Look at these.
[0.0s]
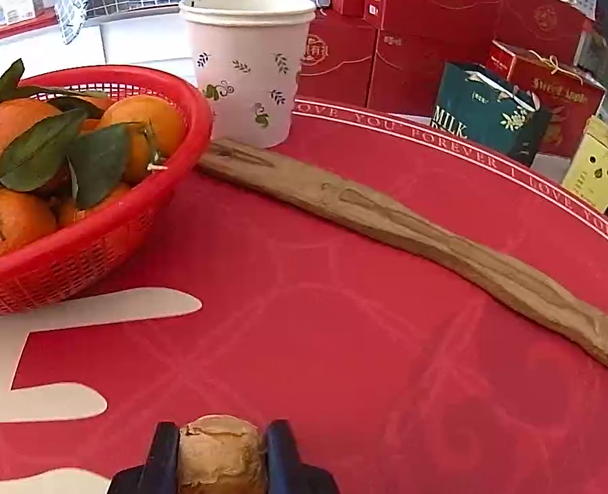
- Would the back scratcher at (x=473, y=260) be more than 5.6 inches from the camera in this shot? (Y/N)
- Y
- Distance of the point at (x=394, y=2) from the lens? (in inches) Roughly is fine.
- 41 inches
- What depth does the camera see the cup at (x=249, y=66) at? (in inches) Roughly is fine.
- 8 inches
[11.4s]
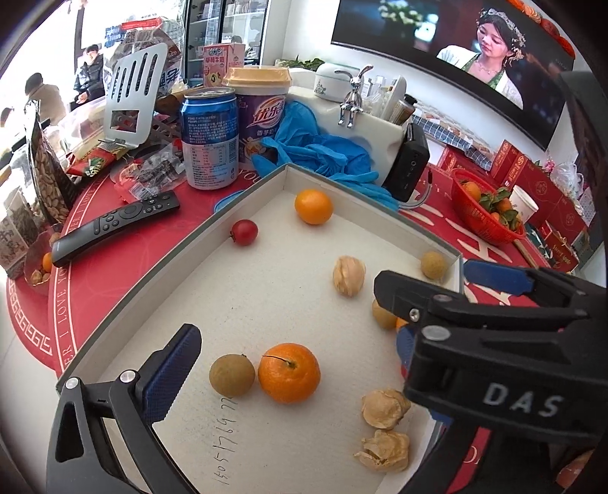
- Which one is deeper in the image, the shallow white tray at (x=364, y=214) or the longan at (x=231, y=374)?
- the shallow white tray
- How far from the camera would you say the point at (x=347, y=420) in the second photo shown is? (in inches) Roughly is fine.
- 5 inches
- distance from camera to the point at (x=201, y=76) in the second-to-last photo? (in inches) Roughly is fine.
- 8 inches
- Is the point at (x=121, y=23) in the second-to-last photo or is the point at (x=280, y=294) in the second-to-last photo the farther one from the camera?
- the point at (x=121, y=23) in the second-to-last photo
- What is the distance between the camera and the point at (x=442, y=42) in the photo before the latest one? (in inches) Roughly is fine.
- 45 inches
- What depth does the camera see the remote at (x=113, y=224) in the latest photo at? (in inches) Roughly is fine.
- 7 inches
